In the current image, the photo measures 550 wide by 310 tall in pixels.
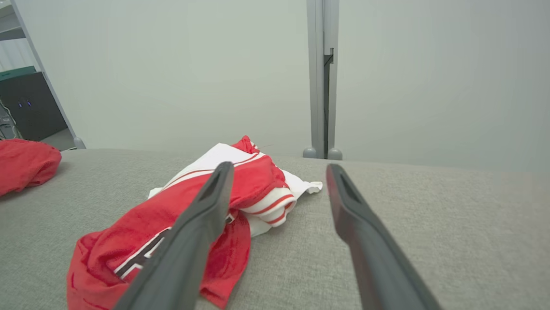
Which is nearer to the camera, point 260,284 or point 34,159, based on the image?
point 260,284

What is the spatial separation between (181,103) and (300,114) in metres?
0.37

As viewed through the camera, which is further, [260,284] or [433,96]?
[433,96]

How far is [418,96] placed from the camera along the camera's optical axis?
0.52 metres

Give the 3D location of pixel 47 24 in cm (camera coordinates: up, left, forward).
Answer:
(41.5, 72.6, 74.1)

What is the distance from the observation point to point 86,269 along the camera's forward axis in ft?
0.51

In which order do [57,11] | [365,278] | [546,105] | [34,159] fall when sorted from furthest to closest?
[57,11] → [546,105] → [34,159] → [365,278]

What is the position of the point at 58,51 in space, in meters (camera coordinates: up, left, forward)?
(0.344, 0.716, 0.777)

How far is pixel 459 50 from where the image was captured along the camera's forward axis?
454 mm

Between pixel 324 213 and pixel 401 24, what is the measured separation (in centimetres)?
44.4

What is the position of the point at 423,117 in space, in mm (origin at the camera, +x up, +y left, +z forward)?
(88, -345, 534)

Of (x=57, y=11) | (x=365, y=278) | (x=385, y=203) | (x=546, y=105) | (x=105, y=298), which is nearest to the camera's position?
(x=365, y=278)

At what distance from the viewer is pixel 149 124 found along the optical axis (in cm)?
80.3

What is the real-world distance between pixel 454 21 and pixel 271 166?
0.48 metres

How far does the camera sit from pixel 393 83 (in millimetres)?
522

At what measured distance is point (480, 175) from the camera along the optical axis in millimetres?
294

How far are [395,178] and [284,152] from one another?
41.0cm

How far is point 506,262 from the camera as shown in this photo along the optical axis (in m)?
0.18

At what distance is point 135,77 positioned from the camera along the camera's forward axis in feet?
2.40

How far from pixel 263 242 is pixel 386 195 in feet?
0.50

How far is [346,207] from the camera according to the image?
0.260 ft

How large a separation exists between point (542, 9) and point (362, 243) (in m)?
0.63

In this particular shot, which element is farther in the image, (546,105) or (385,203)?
(546,105)
